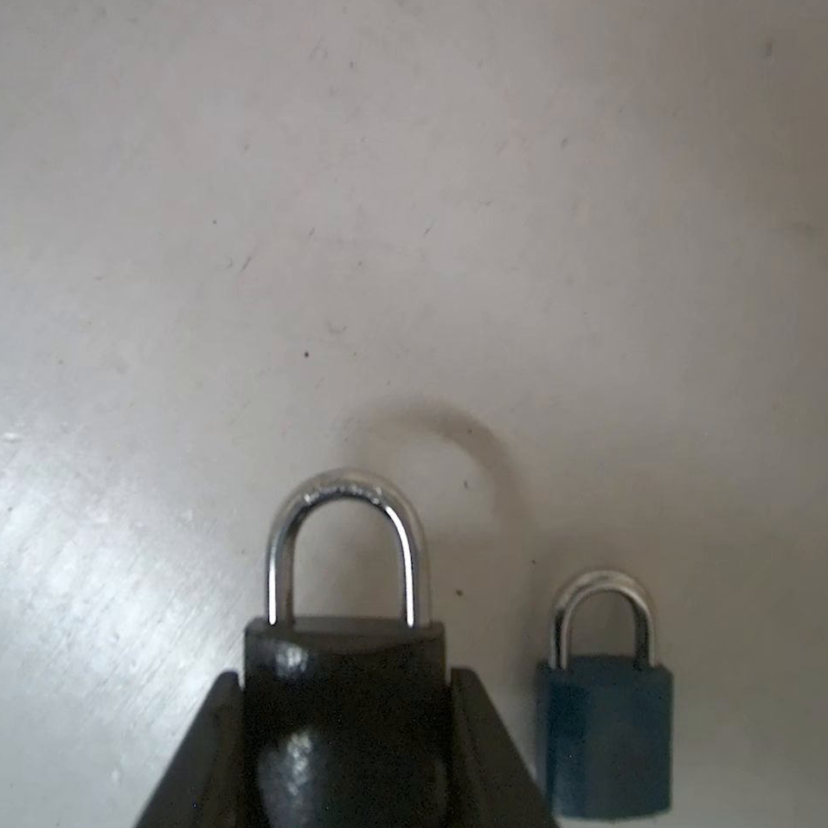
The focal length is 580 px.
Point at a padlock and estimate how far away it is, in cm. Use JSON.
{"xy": [348, 680], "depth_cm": 8.7}
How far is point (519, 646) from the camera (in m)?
0.12
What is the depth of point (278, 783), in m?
0.09
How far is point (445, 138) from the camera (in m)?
0.12
